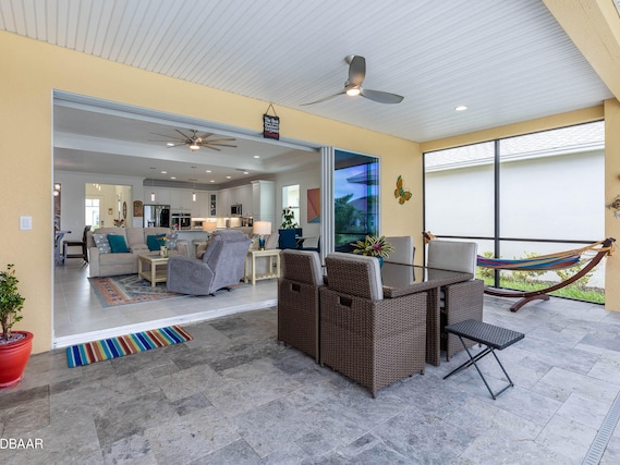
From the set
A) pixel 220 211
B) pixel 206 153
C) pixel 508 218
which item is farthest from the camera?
pixel 220 211

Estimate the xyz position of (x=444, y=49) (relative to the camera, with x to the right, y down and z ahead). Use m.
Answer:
(1.22, -1.67, 3.02)

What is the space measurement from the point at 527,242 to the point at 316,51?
470cm

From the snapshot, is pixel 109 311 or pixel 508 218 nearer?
pixel 109 311

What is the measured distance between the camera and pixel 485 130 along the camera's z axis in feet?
18.6

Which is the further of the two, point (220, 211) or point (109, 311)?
point (220, 211)

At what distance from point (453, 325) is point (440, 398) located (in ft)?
1.88

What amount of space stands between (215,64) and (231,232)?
2.38 meters

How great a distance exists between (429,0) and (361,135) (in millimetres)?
3263

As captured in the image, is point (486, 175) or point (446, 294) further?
point (486, 175)

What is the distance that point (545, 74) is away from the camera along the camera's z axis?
3.51 meters

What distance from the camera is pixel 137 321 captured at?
363cm

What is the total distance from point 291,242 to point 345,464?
20.6 feet

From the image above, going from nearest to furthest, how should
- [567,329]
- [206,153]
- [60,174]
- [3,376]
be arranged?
[3,376] < [567,329] < [206,153] < [60,174]

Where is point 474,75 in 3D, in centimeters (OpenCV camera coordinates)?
(176, -169, 356)

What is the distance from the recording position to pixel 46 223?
291 cm

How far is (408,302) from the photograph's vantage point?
2401 mm

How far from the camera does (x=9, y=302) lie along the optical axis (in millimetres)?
2270

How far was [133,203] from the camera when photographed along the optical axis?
1022 centimetres

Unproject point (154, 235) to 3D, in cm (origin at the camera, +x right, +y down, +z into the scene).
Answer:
(-357, 7, 743)

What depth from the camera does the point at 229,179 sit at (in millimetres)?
10832

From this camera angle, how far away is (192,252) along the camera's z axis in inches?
325

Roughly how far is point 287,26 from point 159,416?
295 centimetres
